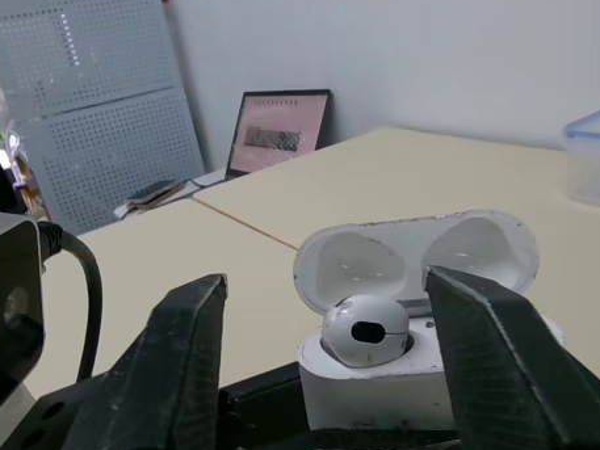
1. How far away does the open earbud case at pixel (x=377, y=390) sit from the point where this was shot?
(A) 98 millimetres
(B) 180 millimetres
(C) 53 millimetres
(A)
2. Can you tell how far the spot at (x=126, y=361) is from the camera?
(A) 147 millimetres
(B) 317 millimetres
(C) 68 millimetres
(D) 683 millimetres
(C)
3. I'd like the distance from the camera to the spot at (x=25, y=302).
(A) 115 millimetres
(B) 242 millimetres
(A)
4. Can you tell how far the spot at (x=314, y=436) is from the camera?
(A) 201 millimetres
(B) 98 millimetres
(B)
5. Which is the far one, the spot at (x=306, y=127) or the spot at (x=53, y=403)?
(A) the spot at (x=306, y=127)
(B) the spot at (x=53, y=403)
(A)
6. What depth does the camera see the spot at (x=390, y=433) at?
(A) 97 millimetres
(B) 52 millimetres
(A)
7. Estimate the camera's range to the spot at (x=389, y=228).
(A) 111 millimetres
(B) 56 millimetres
(A)
